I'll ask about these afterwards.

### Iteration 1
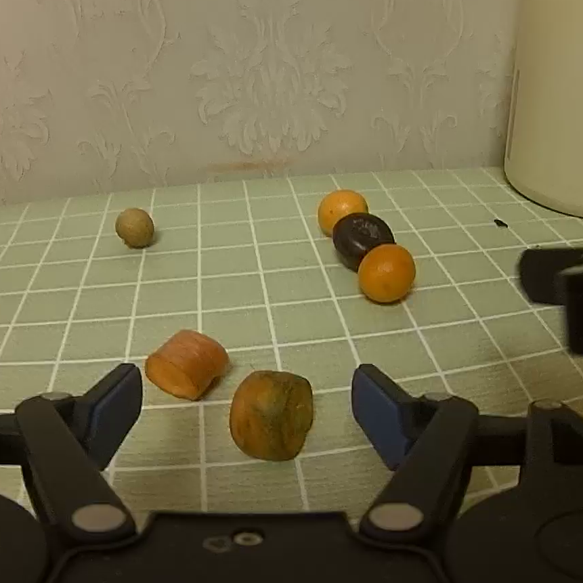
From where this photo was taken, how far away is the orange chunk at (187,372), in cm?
Depth: 21.0 cm.

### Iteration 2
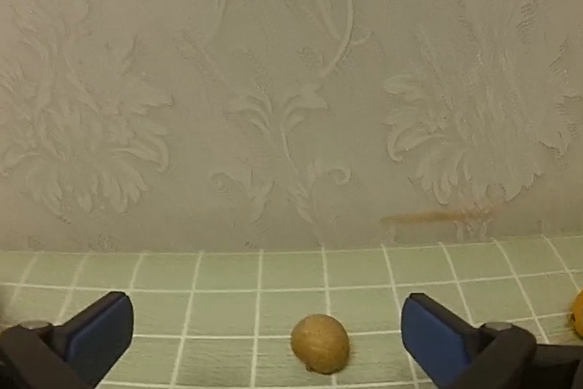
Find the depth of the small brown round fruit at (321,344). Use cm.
I'd estimate 21.5 cm.
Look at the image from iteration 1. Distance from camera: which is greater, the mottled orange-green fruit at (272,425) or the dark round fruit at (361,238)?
The more distant is the dark round fruit.
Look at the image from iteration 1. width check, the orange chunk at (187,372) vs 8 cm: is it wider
No
